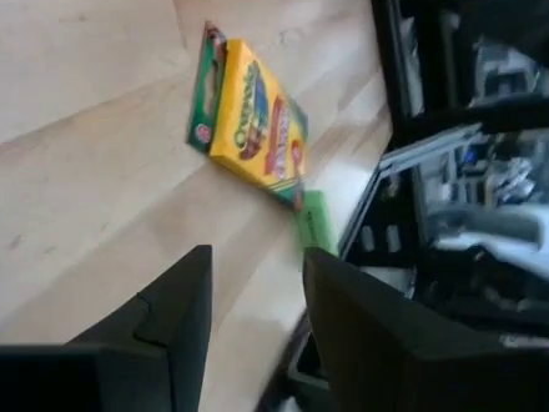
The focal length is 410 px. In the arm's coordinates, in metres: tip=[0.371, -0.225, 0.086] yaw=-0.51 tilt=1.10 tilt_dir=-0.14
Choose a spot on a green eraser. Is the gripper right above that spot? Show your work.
Green eraser: pixel (313, 214)
Going straight down, the gripper lands at: (81, 244)
Gap right in the picture ≈ 0.186 m
Gap up in the picture ≈ -0.003 m
Picture right, in the arm's axes = (cos(yaw), sin(yaw)) = (cos(-0.51), sin(-0.51)) = (0.873, -0.488)
Picture up, in the arm's axes = (-sin(yaw), cos(yaw)) = (0.488, 0.873)
Move = gap right × picture right + gap up × picture up = 0.186 × (0.873, -0.488) + (-0.003) × (0.488, 0.873) = (0.161, -0.093) m
Goal = tip + move = (0.371, -0.225) + (0.161, -0.093) = (0.532, -0.318) m
Length of the move = √(0.161² + (-0.093)²) = 0.186 m
Lined up (within 0.02 m)? 0.186 ≥ 0.02, so no
